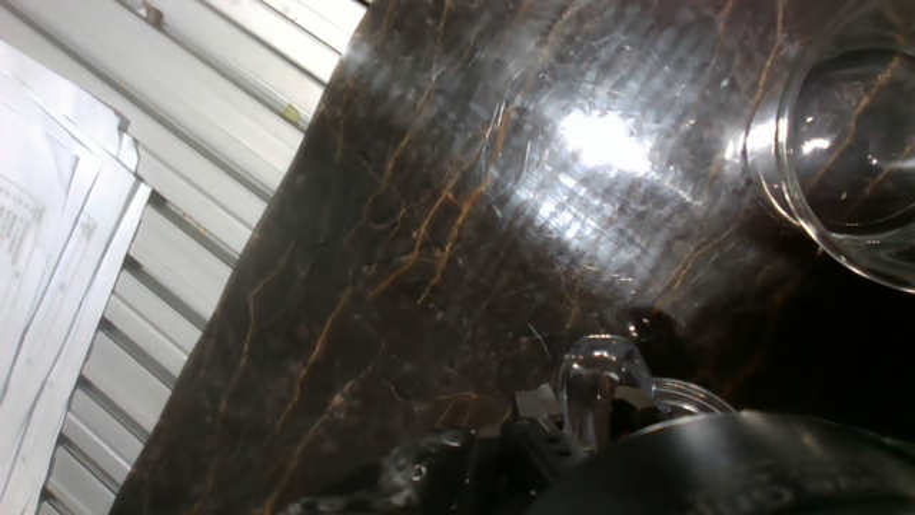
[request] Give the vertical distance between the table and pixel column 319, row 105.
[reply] It's 0.0 cm up.
